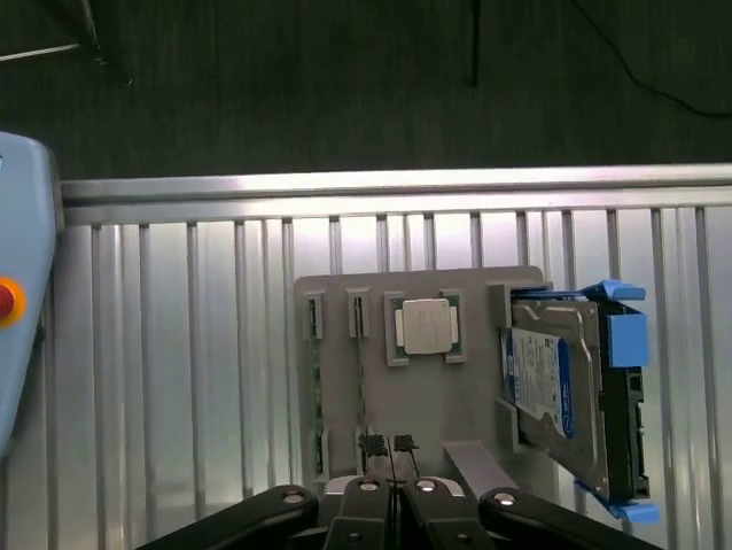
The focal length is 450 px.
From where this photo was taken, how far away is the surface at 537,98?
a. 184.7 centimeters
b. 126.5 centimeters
b.

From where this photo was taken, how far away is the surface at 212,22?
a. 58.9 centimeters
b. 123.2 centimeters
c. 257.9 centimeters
b.

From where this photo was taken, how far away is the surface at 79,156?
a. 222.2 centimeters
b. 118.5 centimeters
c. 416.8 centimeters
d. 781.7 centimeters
b.

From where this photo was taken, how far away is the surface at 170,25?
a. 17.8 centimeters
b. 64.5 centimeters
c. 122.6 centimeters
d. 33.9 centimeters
c.

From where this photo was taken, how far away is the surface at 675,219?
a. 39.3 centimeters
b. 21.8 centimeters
a.

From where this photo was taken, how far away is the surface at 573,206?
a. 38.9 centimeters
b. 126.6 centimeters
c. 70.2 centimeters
a.

